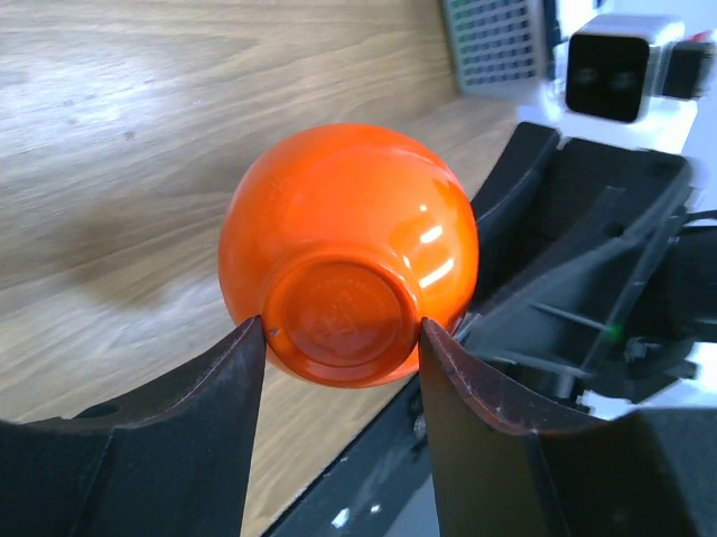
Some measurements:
farther of pixel (x=332, y=486) and pixel (x=296, y=69): pixel (x=332, y=486)
distance between pixel (x=455, y=207) and pixel (x=296, y=69): 208 millimetres
measured depth of pixel (x=455, y=207): 153 millimetres
d_depth(pixel (x=418, y=106), pixel (x=403, y=342)): 279 millimetres
closer: pixel (x=92, y=253) or pixel (x=593, y=204): pixel (x=593, y=204)
